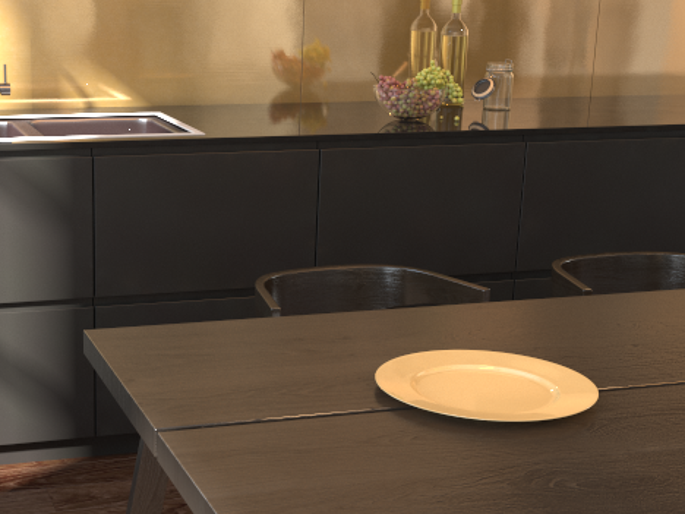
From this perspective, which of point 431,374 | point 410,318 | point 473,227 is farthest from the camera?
point 473,227

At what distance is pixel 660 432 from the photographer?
6.61 ft

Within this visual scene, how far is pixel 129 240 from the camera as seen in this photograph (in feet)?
11.2

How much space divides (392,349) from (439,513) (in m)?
0.71

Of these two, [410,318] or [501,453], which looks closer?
[501,453]

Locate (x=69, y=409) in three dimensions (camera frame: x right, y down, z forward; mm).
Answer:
(-739, 413, 3445)

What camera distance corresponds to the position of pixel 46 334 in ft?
11.1

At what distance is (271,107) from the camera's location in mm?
4108

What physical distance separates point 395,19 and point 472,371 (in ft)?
7.47

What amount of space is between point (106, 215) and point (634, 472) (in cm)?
187

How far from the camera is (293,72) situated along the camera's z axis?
423 cm

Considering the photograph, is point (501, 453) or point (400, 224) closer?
point (501, 453)

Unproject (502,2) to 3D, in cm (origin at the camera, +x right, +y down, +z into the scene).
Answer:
(52, -84, 445)

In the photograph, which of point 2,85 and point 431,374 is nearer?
point 431,374

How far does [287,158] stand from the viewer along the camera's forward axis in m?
3.53

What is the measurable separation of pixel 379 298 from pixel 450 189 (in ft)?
2.59

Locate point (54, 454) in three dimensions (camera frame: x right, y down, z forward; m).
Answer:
(-0.79, 0.55, 3.50)

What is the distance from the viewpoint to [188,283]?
11.5 feet

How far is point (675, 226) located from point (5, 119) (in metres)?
2.06

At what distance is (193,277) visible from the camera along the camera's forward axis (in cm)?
350

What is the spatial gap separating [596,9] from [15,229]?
7.48 feet

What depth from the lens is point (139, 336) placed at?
237cm

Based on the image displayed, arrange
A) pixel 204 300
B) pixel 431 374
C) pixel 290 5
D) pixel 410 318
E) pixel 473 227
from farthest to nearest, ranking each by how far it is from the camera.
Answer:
pixel 290 5 → pixel 473 227 → pixel 204 300 → pixel 410 318 → pixel 431 374
